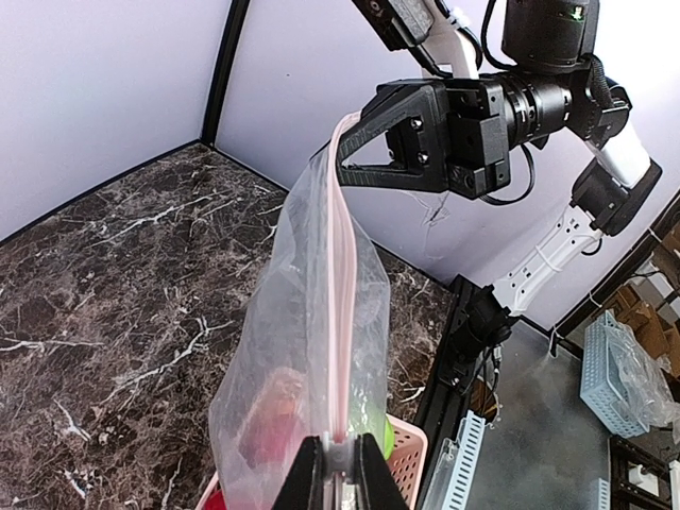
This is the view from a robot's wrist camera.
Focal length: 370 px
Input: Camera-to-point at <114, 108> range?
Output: 569 millimetres
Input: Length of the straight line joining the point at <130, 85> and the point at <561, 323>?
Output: 1061 millimetres
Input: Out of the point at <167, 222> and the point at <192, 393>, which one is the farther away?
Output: The point at <167, 222>
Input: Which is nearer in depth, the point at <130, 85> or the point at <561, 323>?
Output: The point at <130, 85>
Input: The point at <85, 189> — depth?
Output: 606 millimetres
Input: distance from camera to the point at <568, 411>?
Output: 608 millimetres
